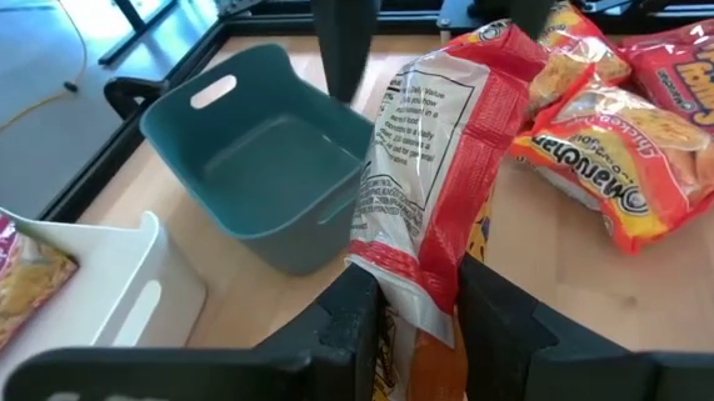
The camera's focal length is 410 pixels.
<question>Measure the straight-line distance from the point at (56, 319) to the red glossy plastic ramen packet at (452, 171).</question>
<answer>14.5 inches.</answer>
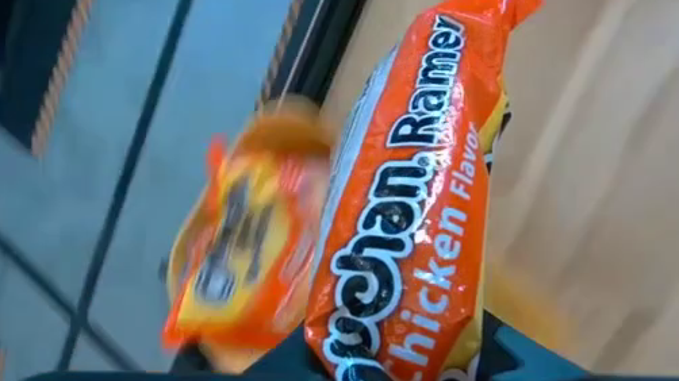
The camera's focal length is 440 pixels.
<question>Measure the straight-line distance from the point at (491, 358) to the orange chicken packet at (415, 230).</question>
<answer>0.9 inches.</answer>
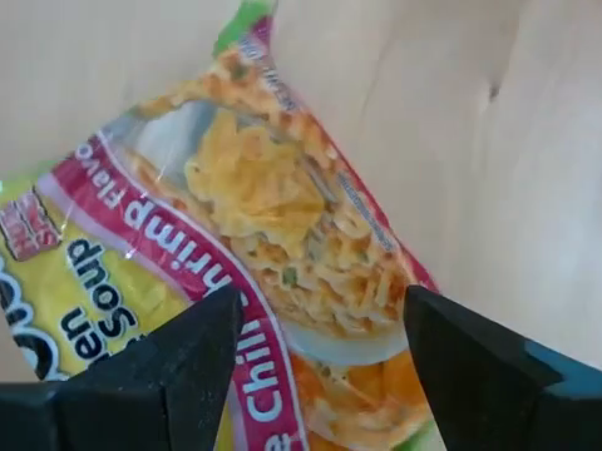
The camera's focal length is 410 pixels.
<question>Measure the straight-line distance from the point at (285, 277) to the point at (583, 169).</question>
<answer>5.0 inches.</answer>
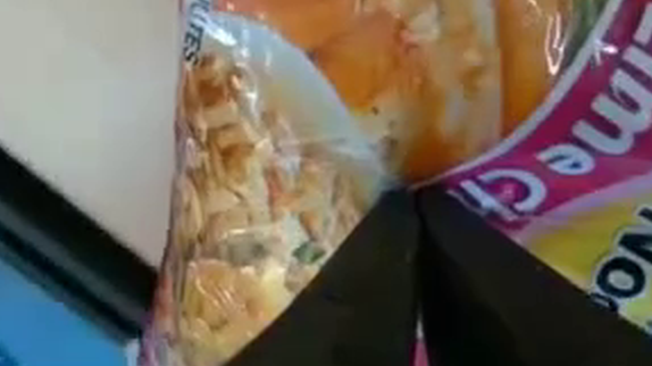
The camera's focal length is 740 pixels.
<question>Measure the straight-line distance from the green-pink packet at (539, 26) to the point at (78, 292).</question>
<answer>5.3 inches.</answer>
